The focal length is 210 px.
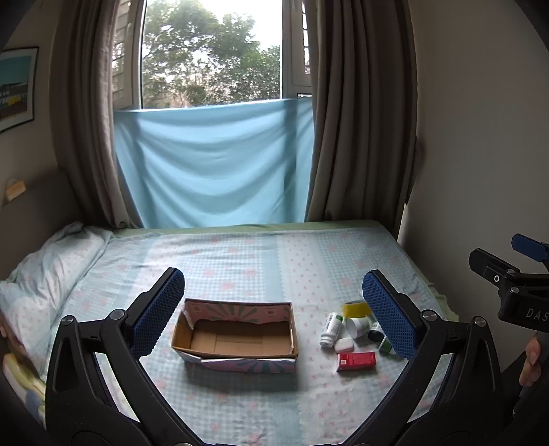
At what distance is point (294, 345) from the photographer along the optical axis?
0.439 metres

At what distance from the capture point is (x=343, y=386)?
383mm

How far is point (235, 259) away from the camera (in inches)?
33.66

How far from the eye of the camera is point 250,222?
4.350ft

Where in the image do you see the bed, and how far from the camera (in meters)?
(240, 254), 0.888 meters

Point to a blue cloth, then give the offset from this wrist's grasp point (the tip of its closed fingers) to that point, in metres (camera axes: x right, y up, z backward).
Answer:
(213, 164), offset (-0.350, 0.291, -1.017)

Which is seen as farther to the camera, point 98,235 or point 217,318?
point 98,235

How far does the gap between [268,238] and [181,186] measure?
0.641 meters

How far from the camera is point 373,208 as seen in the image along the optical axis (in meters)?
1.146

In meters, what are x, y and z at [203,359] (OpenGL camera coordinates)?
(-0.173, -0.362, -0.398)

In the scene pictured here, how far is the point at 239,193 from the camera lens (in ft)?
4.059

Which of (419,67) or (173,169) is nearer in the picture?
(419,67)

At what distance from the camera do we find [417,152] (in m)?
0.875

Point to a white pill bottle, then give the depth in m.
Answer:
(331, 329), 0.520 m

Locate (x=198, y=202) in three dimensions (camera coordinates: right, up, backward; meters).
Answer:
(-0.467, 0.048, -1.239)

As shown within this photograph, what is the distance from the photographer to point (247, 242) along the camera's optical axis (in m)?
0.952

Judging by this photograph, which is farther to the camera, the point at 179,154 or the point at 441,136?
the point at 179,154

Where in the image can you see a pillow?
[45,274]

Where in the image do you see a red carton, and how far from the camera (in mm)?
(356,360), 422 mm

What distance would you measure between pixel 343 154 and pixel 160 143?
1.012 meters

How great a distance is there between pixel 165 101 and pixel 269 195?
85.6 cm

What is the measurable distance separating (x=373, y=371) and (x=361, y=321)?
0.161m

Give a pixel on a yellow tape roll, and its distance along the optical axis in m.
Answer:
[357, 308], 0.547 m
